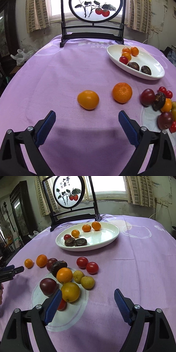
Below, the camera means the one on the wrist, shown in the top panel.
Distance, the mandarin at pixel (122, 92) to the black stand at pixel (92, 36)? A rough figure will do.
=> Looks like 41 cm.
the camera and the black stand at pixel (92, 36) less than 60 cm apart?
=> Yes
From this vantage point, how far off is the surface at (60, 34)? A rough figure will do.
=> Somewhere near 91 cm.
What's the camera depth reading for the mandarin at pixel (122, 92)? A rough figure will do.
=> Close to 16 cm.
